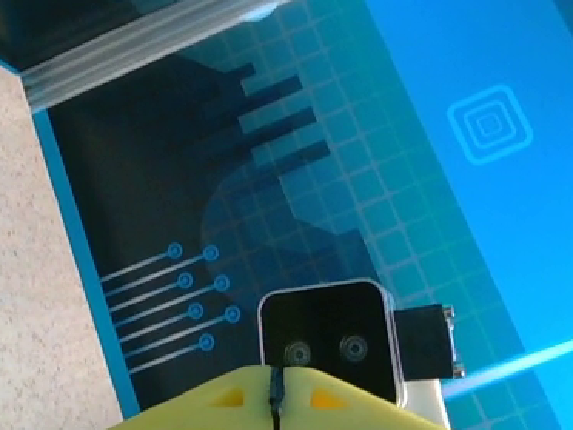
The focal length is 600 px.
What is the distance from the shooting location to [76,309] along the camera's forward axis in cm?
60.6

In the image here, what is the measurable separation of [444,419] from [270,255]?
50.3 centimetres

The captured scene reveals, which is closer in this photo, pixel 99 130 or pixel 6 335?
pixel 6 335

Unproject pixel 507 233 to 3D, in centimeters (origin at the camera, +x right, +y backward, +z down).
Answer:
(23.6, -64.9, 1.9)

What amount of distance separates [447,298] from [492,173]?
14.4cm

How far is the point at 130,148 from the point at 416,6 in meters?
0.381

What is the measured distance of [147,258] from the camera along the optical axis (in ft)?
2.310

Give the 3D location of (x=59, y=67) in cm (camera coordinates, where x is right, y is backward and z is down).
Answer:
(-27.7, -71.3, -18.0)

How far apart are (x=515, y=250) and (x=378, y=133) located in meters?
0.194

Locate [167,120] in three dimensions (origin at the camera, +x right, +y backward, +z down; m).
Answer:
(-0.145, -0.721, -0.114)

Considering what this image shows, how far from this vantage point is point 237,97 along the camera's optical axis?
0.711m

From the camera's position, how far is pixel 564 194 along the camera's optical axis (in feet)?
2.114

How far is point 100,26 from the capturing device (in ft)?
2.262

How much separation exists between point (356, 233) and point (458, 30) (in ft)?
0.857

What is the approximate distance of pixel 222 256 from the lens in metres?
0.692

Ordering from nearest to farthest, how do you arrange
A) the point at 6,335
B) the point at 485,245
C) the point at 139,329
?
the point at 6,335 < the point at 485,245 < the point at 139,329

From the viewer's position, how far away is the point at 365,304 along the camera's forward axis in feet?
0.627

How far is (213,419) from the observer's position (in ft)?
0.243

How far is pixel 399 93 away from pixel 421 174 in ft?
0.320

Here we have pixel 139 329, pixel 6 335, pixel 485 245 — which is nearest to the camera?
pixel 6 335

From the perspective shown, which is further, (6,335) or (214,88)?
(214,88)

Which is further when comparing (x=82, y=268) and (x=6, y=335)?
(x=82, y=268)

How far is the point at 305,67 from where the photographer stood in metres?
0.703
